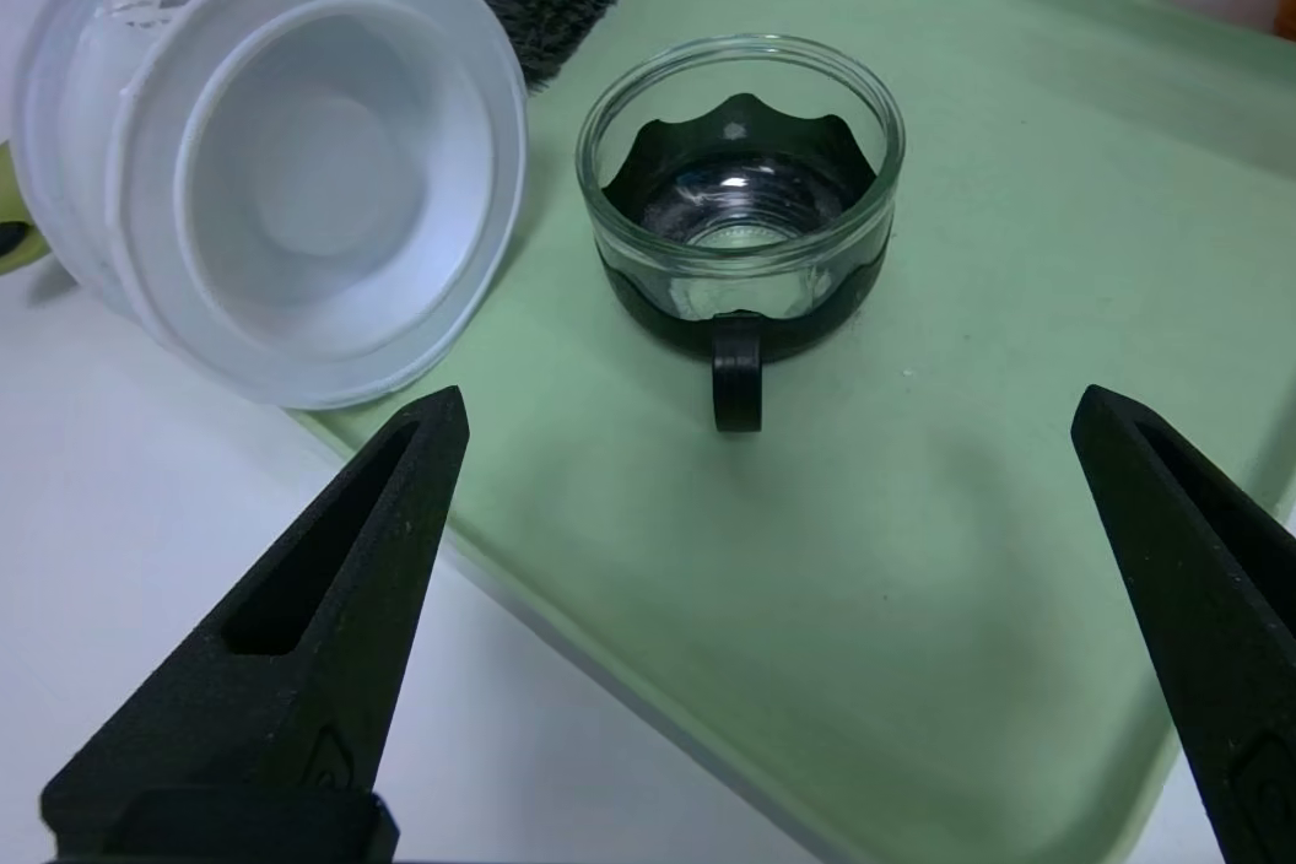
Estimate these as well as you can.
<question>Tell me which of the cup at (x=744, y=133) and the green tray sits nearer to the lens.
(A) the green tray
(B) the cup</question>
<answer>(A)</answer>
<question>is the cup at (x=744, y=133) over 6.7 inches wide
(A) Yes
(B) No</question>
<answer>(B)</answer>
